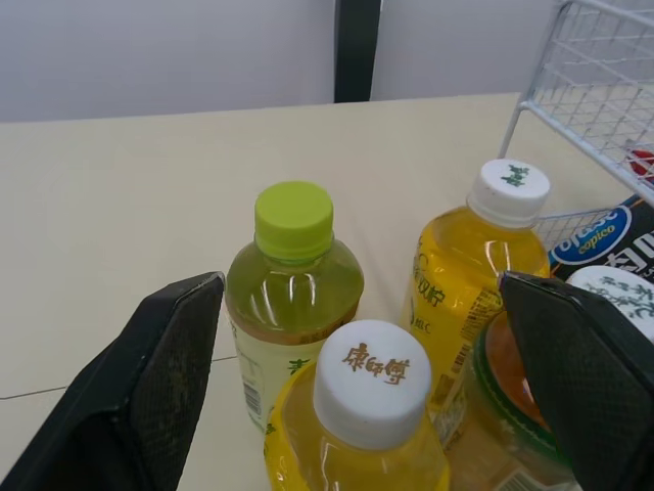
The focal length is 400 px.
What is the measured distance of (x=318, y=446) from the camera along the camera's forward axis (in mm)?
102

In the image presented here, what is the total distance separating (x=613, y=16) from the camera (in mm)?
180

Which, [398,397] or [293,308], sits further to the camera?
[293,308]

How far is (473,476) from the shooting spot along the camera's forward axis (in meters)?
0.171

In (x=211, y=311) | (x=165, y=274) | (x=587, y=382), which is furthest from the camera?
(x=165, y=274)

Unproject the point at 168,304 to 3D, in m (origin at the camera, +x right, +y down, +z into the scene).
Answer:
(-0.030, 0.011, 0.075)

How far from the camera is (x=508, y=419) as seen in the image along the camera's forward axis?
0.452ft

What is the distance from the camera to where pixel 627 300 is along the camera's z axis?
4.71 inches

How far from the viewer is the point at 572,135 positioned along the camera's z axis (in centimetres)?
20.7

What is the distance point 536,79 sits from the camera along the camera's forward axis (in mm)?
217

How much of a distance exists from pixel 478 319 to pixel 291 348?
0.087 meters

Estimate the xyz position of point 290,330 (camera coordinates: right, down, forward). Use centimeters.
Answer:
(-1.5, 3.3, 15.8)

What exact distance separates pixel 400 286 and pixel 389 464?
23.2cm

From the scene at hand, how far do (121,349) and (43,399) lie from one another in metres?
0.253

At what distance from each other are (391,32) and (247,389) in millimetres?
666

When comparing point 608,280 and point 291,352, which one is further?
point 291,352

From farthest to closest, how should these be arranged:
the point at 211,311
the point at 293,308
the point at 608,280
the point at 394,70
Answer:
the point at 394,70 → the point at 293,308 → the point at 608,280 → the point at 211,311

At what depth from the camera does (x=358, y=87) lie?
2.354 feet

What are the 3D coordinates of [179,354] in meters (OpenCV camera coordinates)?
(-0.027, 0.019, 0.072)

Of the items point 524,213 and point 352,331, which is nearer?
point 352,331

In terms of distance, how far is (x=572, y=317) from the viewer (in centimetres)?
7.4

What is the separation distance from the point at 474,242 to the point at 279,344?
95 mm

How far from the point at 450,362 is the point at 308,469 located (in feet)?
0.427
